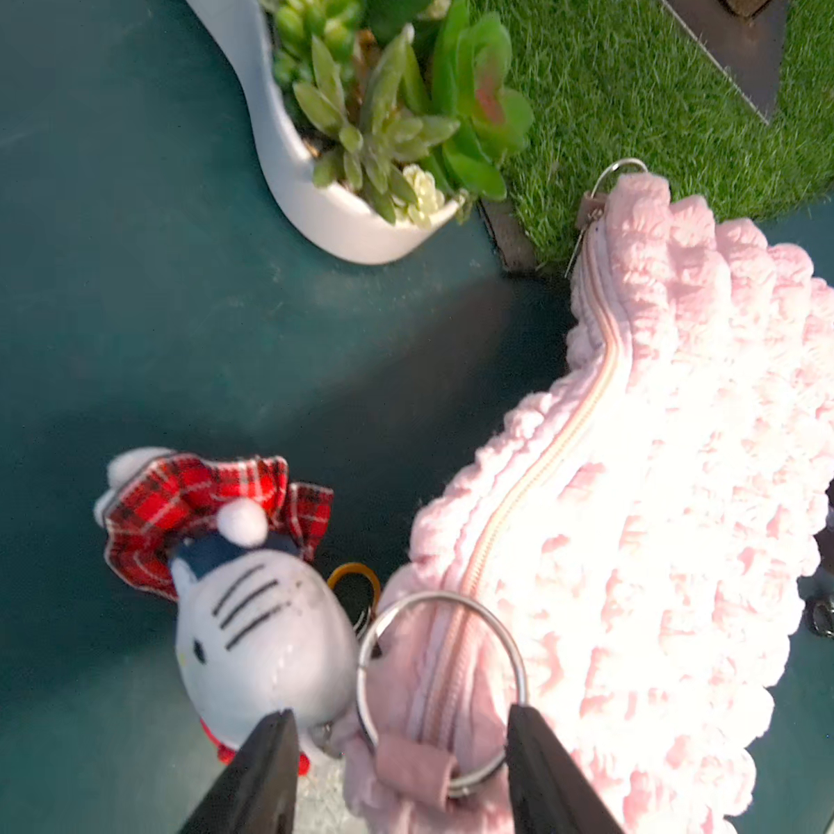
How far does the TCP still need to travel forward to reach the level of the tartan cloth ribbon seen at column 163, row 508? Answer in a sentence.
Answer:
The remaining forward travel before the fingers are even with the tartan cloth ribbon seen at column 163, row 508 is 3.7 cm.
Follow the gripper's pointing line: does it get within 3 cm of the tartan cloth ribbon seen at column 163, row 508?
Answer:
No
